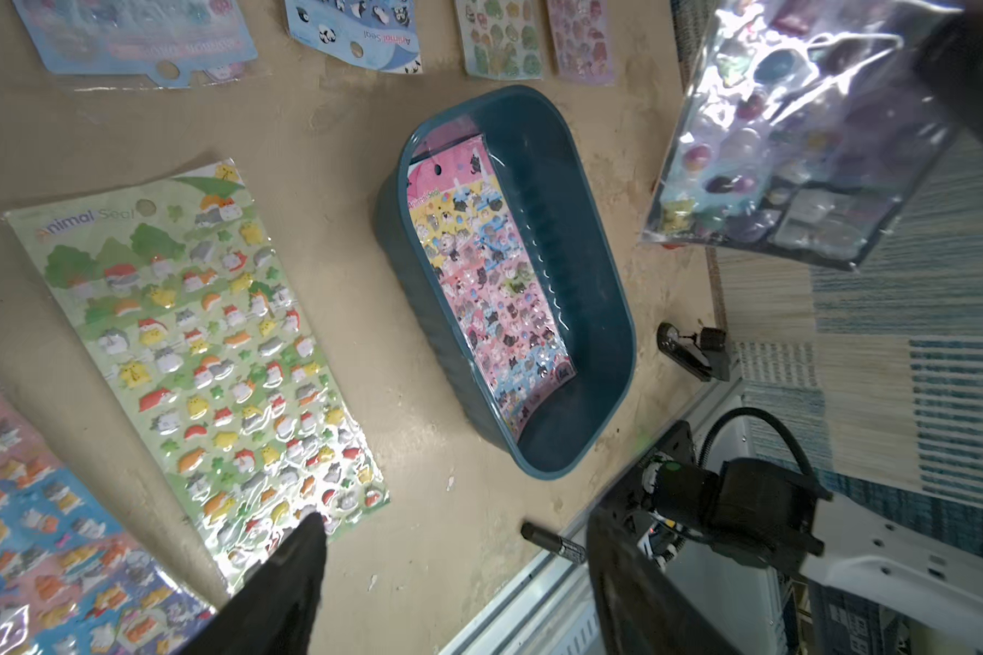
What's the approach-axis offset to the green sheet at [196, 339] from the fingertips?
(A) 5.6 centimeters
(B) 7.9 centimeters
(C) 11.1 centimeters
C
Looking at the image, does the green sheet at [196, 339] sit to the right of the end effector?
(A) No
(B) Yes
A
